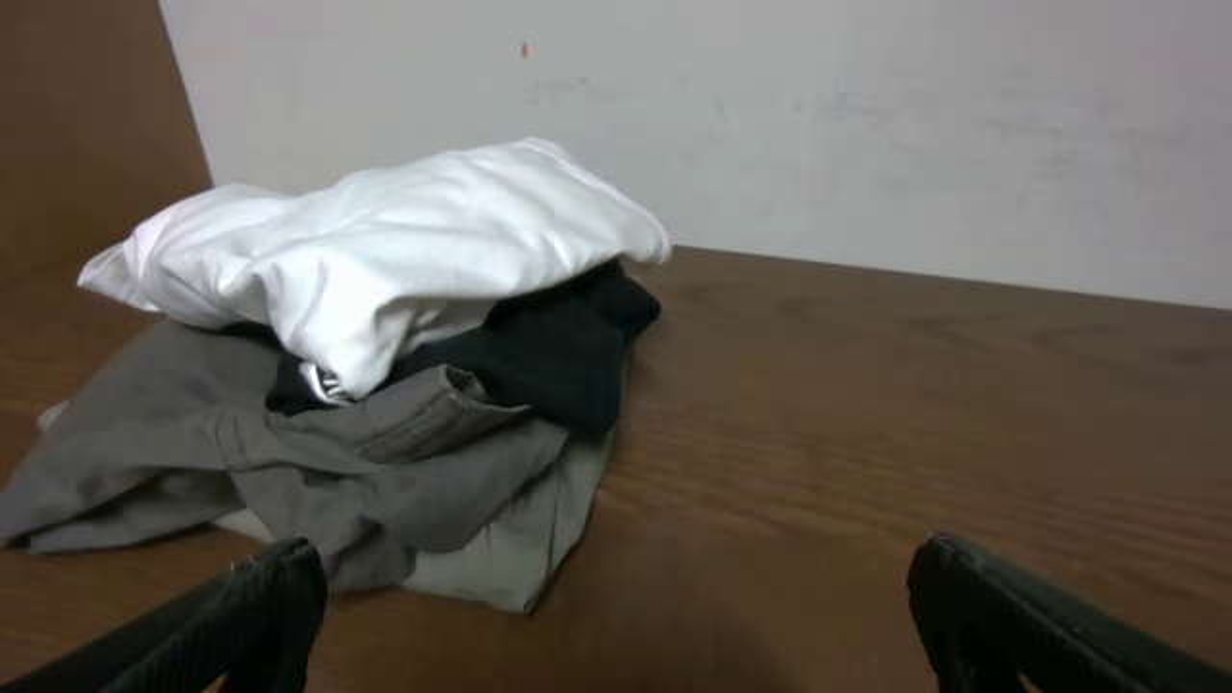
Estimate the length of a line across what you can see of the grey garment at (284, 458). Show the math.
Real size ~ 21.1 cm
Endpoints: (49, 430), (521, 488)
Apparent size = sqrt((521 - 49)**2 + (488 - 430)**2) = 476 px
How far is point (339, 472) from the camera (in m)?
0.24
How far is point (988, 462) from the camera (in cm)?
37.5
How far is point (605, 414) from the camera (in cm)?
29.6
